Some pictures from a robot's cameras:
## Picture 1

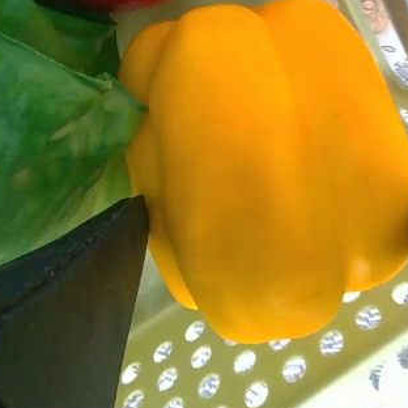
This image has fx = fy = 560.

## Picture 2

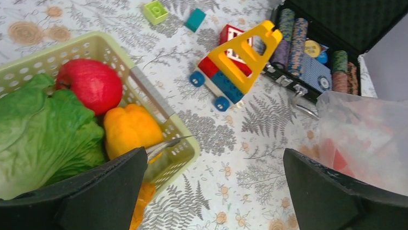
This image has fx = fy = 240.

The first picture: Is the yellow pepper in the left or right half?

right

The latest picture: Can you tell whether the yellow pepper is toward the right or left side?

left

